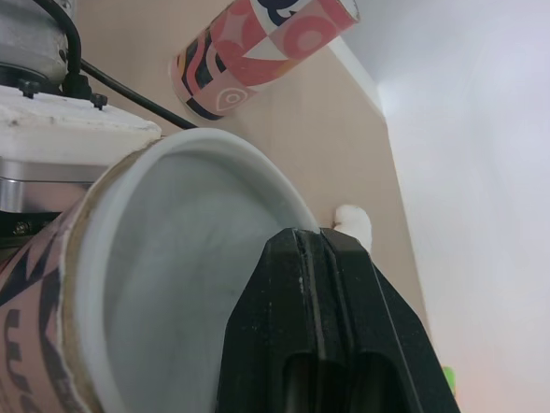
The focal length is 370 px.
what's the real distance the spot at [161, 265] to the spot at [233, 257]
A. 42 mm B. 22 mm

B

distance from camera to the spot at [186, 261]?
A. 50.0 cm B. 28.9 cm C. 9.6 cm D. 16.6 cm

C

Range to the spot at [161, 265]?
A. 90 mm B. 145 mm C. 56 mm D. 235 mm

A

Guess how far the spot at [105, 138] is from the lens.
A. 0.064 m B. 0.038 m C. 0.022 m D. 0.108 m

D

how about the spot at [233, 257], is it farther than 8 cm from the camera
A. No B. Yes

B

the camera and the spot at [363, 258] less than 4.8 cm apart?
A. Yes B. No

B

